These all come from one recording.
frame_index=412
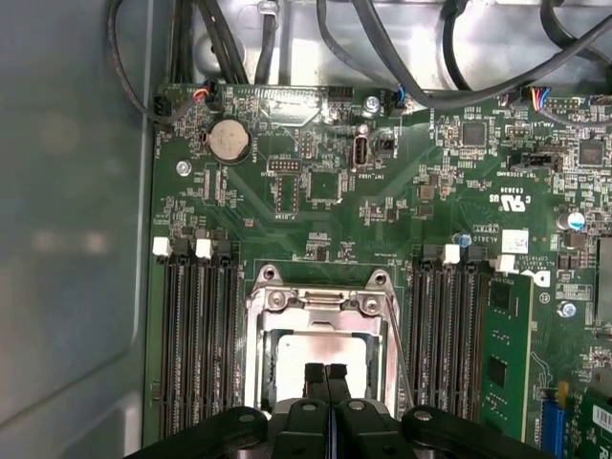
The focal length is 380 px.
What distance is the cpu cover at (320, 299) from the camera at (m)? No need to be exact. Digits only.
0.19

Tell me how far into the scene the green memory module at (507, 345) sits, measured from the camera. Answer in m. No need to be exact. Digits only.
0.17

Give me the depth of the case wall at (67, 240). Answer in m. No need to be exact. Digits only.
0.13

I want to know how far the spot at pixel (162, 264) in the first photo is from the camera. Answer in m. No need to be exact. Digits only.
0.18

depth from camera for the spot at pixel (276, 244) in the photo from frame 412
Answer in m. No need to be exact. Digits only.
0.19

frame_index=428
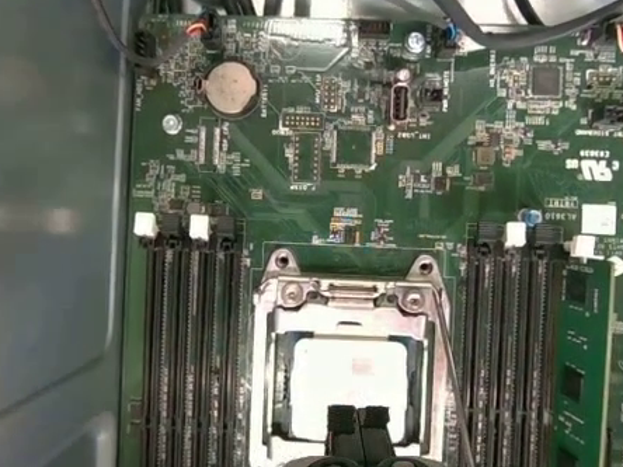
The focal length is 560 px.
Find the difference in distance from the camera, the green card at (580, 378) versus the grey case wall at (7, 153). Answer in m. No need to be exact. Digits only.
0.05

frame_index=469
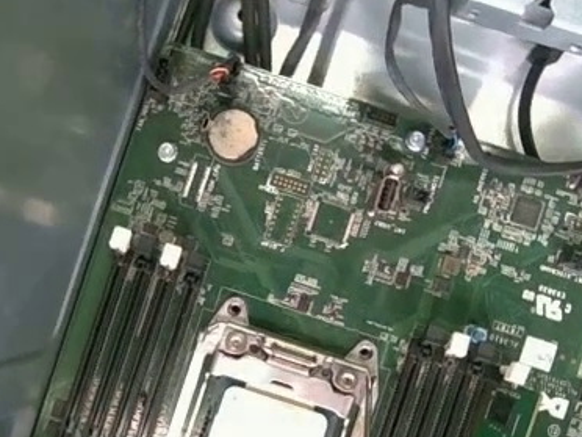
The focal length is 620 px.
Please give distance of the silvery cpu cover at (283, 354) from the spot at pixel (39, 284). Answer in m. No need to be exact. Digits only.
0.10

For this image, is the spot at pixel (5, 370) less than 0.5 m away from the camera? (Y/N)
Y.

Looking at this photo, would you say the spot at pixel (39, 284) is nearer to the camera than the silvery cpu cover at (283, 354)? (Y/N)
Y.

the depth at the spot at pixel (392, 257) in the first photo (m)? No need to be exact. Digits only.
0.19

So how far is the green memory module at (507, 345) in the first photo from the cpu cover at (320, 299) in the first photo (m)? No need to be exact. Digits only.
0.09

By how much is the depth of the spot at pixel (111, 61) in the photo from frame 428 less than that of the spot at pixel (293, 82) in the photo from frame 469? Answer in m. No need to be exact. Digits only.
0.06

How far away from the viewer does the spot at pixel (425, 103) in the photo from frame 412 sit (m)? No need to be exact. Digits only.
0.17

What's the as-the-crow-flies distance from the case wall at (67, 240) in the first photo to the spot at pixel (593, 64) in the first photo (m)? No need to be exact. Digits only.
0.26

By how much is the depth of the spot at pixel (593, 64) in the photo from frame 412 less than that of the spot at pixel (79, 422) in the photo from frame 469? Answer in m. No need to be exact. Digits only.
0.05

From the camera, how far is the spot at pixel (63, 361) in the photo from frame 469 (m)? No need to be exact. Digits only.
0.24

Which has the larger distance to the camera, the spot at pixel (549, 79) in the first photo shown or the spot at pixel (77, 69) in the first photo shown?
spot at pixel (549, 79) in the first photo shown

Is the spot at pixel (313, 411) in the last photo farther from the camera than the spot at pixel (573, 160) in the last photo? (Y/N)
N.

